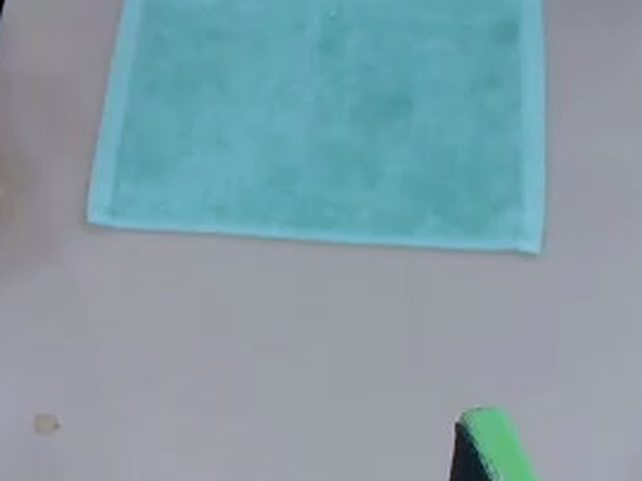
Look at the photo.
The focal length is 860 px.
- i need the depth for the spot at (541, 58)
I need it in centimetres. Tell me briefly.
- Looks like 66 cm.
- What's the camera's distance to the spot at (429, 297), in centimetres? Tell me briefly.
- Around 61 cm.
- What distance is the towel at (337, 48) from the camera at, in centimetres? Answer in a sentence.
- I'd estimate 66 cm.
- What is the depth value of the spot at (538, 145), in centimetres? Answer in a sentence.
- That's 64 cm.
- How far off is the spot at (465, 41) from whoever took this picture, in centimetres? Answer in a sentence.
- Its depth is about 66 cm.
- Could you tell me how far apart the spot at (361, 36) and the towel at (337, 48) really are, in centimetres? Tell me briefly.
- approx 2 cm
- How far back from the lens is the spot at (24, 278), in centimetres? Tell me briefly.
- Approximately 62 cm.
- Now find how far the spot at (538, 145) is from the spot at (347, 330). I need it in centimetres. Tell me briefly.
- About 20 cm apart.
